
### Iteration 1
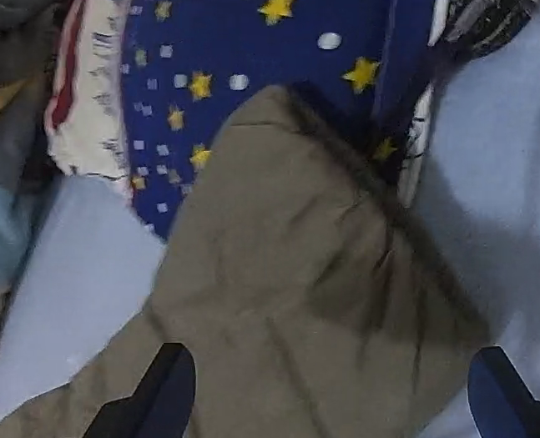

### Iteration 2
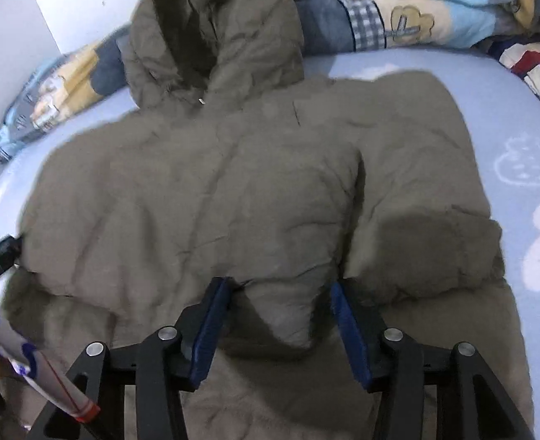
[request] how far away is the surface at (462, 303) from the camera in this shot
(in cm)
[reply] 10.9 centimeters.
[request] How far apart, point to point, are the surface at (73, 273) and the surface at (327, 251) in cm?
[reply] 15.2 centimeters.
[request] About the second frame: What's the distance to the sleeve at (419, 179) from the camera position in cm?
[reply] 13.1 centimeters.
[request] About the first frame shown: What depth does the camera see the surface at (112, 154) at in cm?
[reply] 46.0 centimeters.
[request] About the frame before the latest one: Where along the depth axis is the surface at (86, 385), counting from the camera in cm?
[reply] 31.1 centimeters.
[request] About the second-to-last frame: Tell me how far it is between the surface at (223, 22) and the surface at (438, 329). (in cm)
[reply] 17.4 centimeters.
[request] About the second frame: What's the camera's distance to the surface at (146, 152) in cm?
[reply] 17.0 centimeters.
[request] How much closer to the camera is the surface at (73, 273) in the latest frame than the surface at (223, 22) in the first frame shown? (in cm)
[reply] 11.4 centimeters.
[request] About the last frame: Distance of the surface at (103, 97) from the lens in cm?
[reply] 46.2 centimeters.
